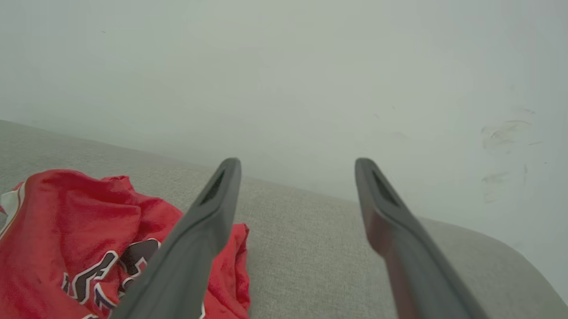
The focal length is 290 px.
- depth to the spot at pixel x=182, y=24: 22.9 in.
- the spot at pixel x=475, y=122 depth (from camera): 21.0 in.
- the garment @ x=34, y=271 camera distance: 8.0 in.
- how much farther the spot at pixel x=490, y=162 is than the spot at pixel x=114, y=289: 13.2 in.
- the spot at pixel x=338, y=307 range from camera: 10.6 in.
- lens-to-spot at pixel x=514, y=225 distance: 23.4 in.
